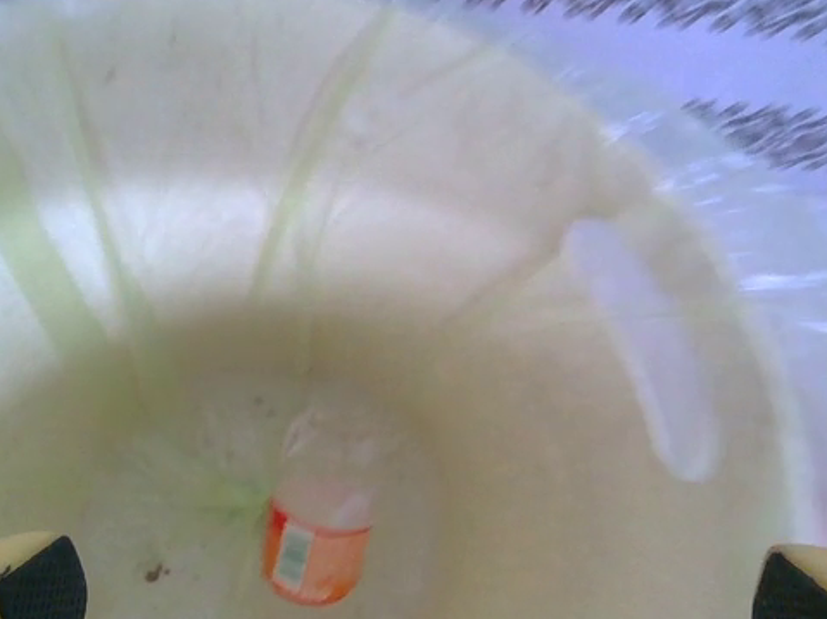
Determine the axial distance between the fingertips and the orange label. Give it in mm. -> about 225 mm
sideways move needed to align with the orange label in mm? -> 58 mm left
